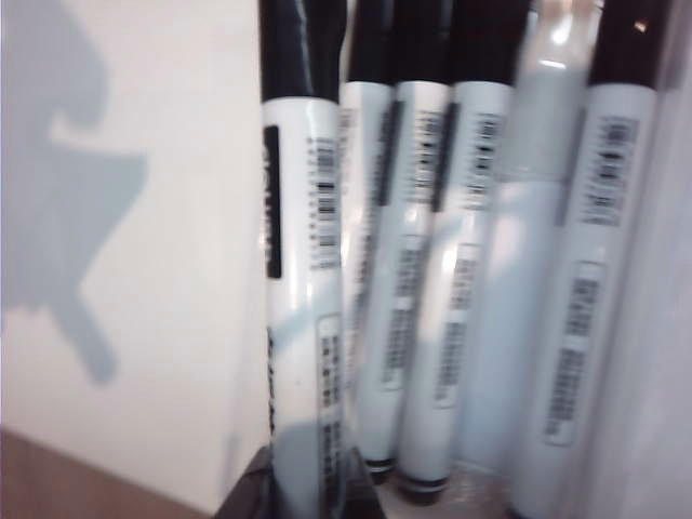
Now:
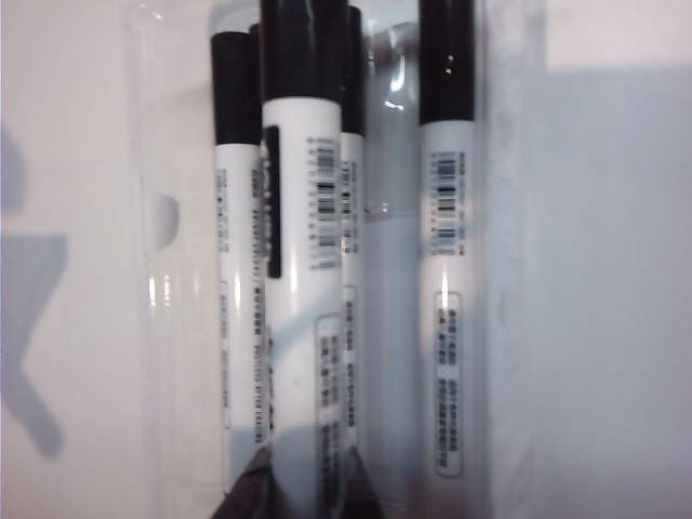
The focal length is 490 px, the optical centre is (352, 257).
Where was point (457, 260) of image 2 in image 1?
[611, 230]
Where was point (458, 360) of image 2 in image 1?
[592, 332]
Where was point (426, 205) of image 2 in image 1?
[582, 170]
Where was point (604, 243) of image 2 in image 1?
out of view
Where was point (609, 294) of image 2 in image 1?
out of view
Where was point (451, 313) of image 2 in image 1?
[591, 284]
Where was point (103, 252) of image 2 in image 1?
[188, 181]
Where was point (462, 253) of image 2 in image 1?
[617, 224]
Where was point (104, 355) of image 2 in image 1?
[176, 285]
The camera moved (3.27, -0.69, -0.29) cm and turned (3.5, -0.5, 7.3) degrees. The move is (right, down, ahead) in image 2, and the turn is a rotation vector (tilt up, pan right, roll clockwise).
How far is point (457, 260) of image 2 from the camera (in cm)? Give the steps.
Match in image 1: (611, 230)
Lens distortion: small
With the camera's turn undone = (611, 230) rotated by (-3.5, 0.5, -7.3) degrees = (612, 227)
Shift in x = 612 - 457 = 155 px
Pixels from centre = 612 - 352 = 260 px
Depth = (focal length · move right - pixels from centre · move ahead) / shift = (490 · 3.27 - 260 · (-0.29)) / 155 = (1602.3 - (-75.4)) / 155 = 1677.7 / 155 = 10.8 cm
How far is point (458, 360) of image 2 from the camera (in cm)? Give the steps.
Match in image 1: (592, 332)
Lens distortion: small
With the camera's turn undone = (592, 332) rotated by (-3.5, 0.5, -7.3) degrees = (609, 331)
Shift in x = 609 - 458 = 151 px
Pixels from centre = 609 - 352 = 257 px
Depth = (focal length · move right - pixels from centre · move ahead) / shift = (490 · 3.27 - 257 · (-0.29)) / 151 = (1602.3 - (-74.53)) / 151 = 1676.83 / 151 = 11.1 cm
